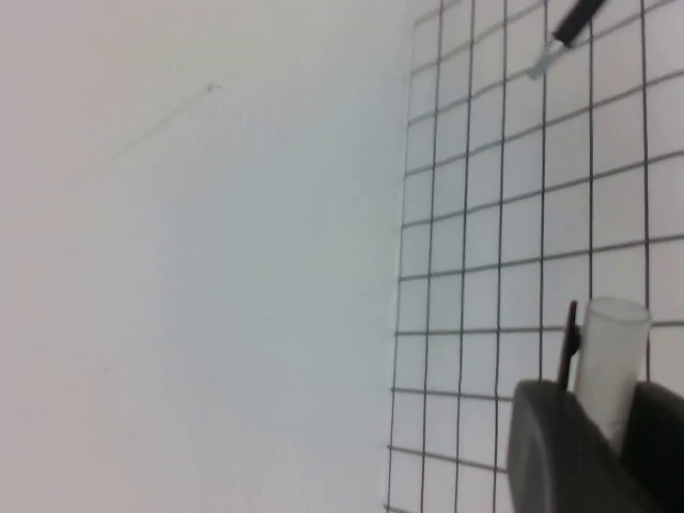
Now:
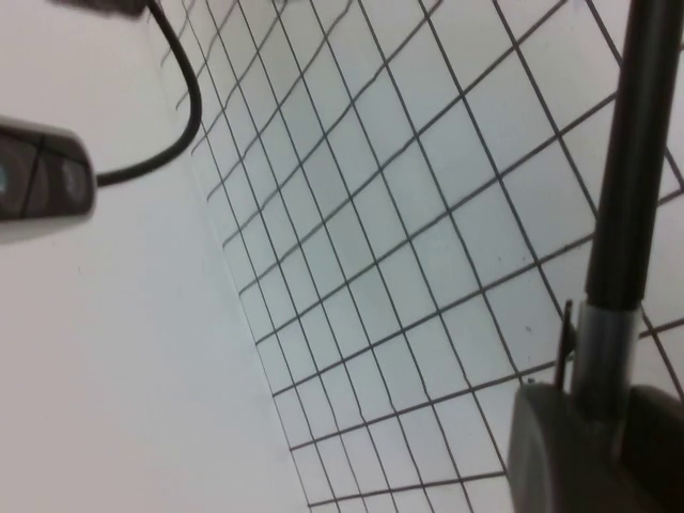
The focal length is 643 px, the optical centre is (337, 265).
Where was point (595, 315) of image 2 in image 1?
moved
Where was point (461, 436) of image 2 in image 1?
hidden
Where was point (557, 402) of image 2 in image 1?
on the gripper
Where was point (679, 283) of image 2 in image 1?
out of view
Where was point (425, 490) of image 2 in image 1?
hidden
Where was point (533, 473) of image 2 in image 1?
on the gripper
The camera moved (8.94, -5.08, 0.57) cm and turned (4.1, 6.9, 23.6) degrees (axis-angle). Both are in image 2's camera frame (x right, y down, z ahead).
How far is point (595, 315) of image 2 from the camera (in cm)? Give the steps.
Match in image 1: it moved, so can't triangulate
Depth by eye: about 12.0 cm
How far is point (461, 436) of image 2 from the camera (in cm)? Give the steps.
Match in image 1: hidden, so can't triangulate
Depth by eye: about 43.6 cm
